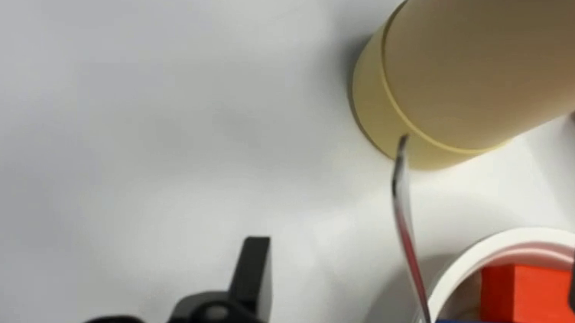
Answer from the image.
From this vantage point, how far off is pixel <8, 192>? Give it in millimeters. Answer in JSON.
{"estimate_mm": 273}
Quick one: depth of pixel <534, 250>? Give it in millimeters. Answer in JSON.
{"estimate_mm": 278}
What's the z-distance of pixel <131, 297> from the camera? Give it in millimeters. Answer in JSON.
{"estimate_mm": 275}
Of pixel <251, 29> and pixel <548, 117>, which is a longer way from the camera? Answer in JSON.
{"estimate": "pixel <251, 29>"}
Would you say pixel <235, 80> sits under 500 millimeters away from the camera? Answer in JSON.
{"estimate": true}
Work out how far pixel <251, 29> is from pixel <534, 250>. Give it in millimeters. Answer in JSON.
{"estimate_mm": 195}
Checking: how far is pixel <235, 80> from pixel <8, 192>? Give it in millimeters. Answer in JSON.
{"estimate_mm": 127}
